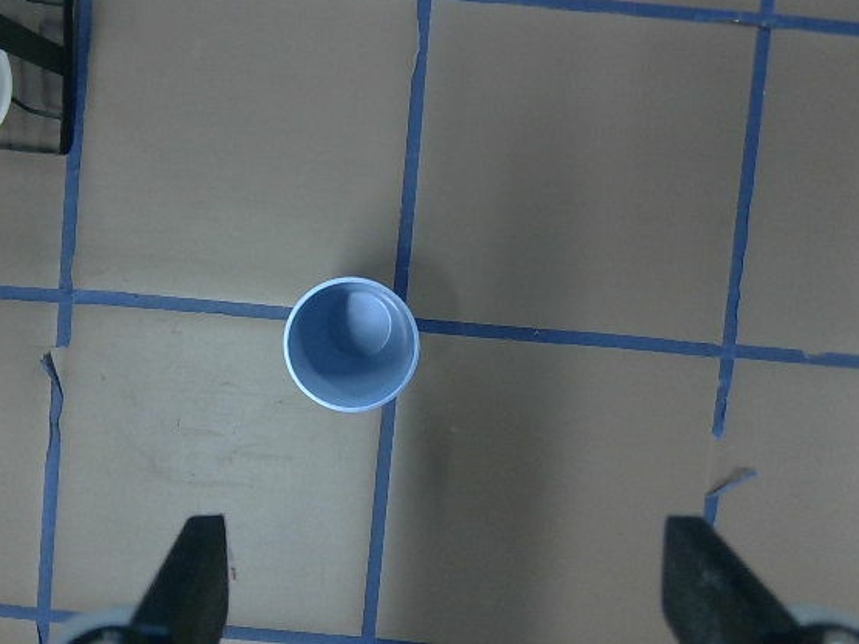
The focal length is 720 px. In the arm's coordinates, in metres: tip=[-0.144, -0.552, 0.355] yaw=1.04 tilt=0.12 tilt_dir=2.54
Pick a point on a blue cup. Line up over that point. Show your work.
Blue cup: at (351, 334)
Spot straight below the gripper: (406, 376)
Error right in the picture: about -0.037 m
Error up in the picture: about 0.019 m
Picture right, in the arm's axes = (cos(yaw), sin(yaw)) = (cos(1.04), sin(1.04)) = (0.506, 0.862)
Picture up, in the arm's axes = (-sin(yaw), cos(yaw)) = (-0.862, 0.506)
Move = error right * picture right + error up * picture up = -0.037 * (0.506, 0.862) + 0.019 * (-0.862, 0.506) = (-0.035, -0.022) m
Goal = tip + move = (-0.144, -0.552) + (-0.035, -0.022) = (-0.179, -0.574) m
Distance to move = sqrt((-0.035)^2 + (-0.022)^2) = 0.041 m
Lined up already (within 0.02 m)? 0.041 >= 0.02, so no
